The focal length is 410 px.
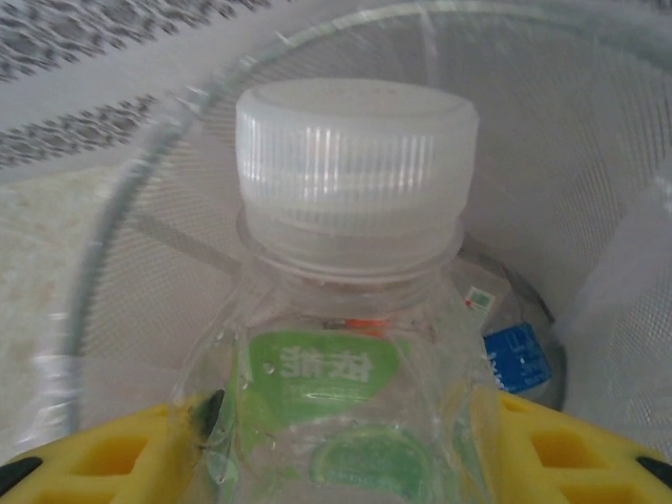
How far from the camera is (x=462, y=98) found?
18.5 centimetres

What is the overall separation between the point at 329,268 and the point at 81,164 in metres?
0.659

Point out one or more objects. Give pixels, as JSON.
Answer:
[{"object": "green-label bottle", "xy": [353, 314]}]

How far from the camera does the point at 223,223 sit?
22.8cm

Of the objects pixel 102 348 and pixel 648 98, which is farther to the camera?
pixel 102 348

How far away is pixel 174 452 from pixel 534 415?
65 mm

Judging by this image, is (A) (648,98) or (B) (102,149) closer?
(A) (648,98)

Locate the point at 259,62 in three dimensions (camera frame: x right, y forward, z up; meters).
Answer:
(-0.034, 0.185, 0.087)

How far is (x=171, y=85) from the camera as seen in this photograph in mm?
444

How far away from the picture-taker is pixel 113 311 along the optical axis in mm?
185

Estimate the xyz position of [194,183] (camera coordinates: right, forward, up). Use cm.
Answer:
(-7.0, 20.4, 3.6)

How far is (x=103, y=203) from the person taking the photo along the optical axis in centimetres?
18.3

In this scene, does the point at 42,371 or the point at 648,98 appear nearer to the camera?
the point at 648,98

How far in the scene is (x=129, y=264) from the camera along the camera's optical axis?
0.630 feet

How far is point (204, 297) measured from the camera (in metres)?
0.240

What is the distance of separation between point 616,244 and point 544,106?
6.6cm

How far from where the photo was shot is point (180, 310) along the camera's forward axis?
0.727 feet
